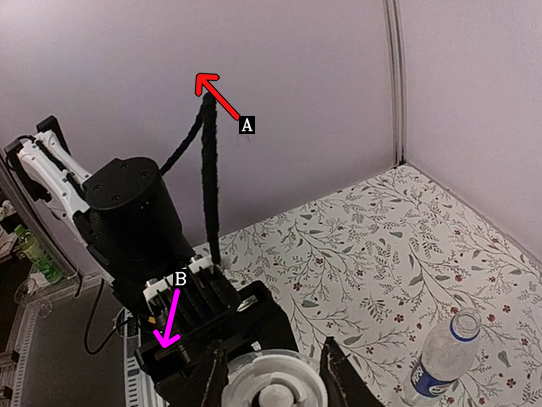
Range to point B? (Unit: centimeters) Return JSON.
{"answer_cm": 15.9}

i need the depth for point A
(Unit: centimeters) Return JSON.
{"answer_cm": 56.9}

